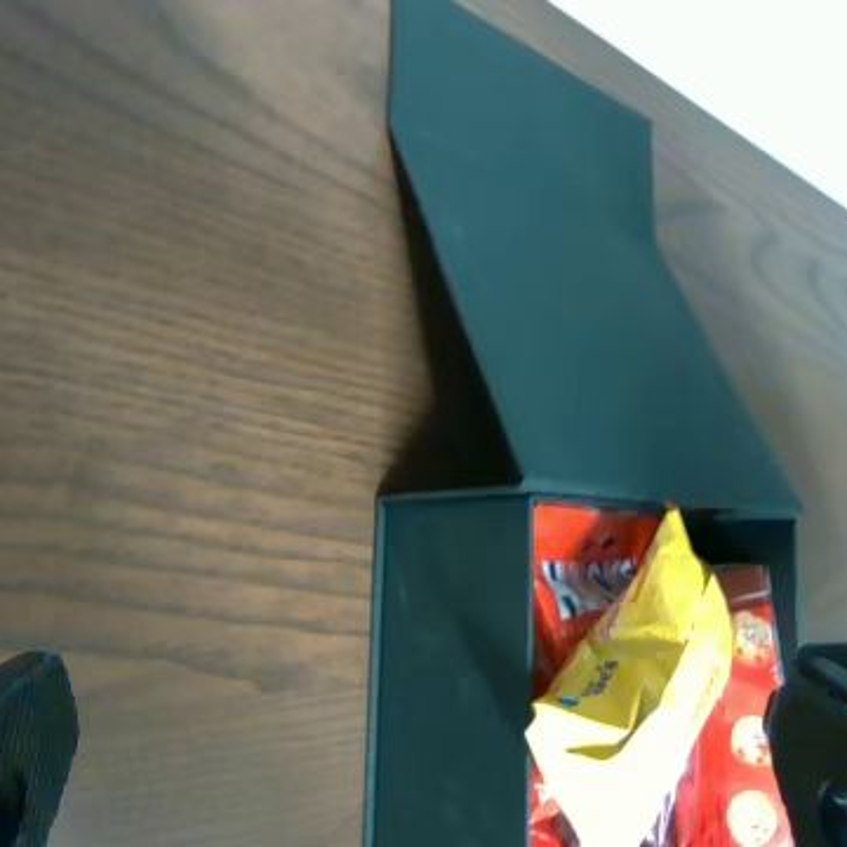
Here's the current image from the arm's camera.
Cropping away the half of the image without the yellow packet at (624, 707), which half would be kept, left or right?
[A] left
[B] right
=> [B]
Does dragging the yellow packet at (624, 707) leftward take it away from the middle of the image?
[A] no
[B] yes
=> [A]
If you read the image row by row starting at the bottom edge, which of the lid or the yellow packet at (624, 707) comes up first?
[A] the yellow packet
[B] the lid
=> [A]
